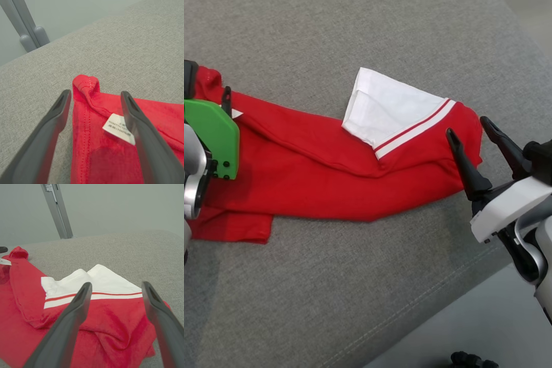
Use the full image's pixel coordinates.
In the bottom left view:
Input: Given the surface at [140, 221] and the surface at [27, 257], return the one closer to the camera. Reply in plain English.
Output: That's the surface at [27, 257].
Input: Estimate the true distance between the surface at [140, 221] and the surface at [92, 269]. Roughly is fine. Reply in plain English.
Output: Roughly 527 millimetres in a straight line.
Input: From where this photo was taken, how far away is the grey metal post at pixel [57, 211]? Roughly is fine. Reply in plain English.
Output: Maybe 604 millimetres.
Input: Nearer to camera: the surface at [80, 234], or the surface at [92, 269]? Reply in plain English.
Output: The surface at [92, 269], I think.
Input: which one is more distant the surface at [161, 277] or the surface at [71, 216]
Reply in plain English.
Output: Farther: the surface at [71, 216]
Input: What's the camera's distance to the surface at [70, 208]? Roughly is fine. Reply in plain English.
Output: 599 millimetres from the camera.
